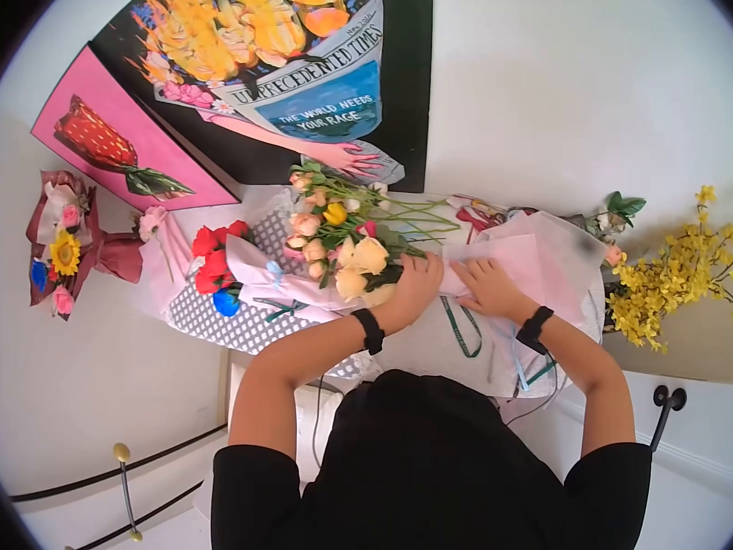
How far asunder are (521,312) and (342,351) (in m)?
0.297

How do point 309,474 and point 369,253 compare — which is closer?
point 369,253

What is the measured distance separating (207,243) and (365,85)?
0.384m

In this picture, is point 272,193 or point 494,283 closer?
point 494,283

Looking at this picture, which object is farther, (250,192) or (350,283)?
(250,192)

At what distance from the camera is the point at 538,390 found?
45.5cm

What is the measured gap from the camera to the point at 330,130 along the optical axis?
0.395 m

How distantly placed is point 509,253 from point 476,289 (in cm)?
11.0

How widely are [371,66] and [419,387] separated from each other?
63.0cm

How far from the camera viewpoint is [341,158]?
485 mm

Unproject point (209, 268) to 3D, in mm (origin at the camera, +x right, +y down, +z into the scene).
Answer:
(-301, -14, 480)

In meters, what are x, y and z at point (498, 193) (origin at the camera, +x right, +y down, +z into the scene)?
(0.271, -0.171, 0.517)

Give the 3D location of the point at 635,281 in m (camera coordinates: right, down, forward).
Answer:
(0.565, 0.009, 0.389)

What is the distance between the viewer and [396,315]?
417 mm

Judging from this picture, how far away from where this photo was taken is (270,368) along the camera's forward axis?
0.314 meters

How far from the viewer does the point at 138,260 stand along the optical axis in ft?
2.202

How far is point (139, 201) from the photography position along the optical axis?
2.194ft

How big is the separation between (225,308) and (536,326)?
0.612m

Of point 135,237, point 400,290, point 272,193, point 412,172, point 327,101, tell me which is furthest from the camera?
point 135,237

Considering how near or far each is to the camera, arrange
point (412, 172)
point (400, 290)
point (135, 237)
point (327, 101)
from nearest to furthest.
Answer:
point (327, 101), point (400, 290), point (412, 172), point (135, 237)

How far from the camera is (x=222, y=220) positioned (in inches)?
25.86

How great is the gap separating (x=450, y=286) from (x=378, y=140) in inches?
11.57

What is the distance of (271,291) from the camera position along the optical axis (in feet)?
1.752
